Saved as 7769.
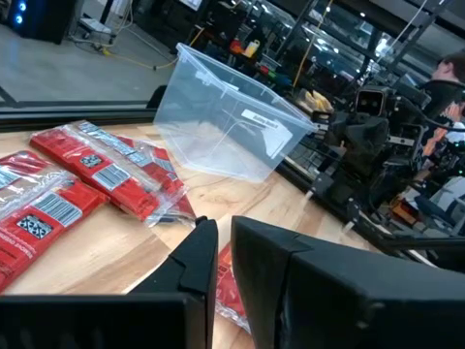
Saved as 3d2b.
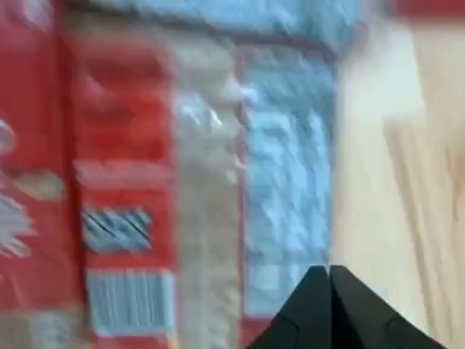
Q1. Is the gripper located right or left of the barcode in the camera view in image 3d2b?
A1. right

